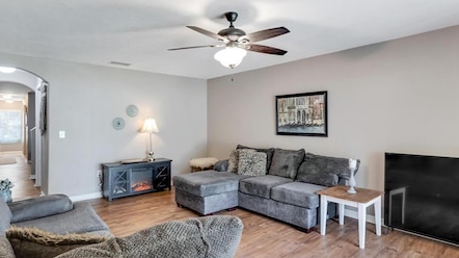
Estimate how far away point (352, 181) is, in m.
3.38
